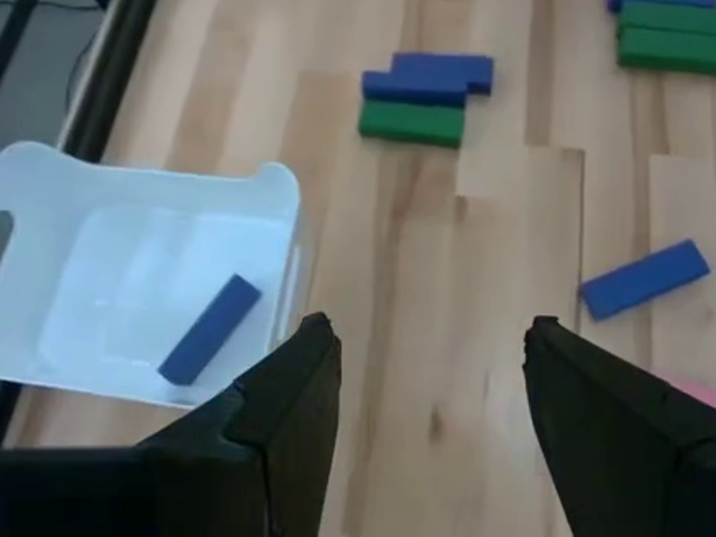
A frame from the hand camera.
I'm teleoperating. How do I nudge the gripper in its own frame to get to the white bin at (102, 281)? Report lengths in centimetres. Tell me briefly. It's 21 cm left, 9 cm down and 24 cm forward.
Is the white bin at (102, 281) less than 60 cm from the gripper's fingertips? Yes.
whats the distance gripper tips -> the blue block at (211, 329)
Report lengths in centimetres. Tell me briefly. Estimated at 25 cm.
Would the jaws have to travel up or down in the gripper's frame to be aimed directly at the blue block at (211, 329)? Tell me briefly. You'd move down.
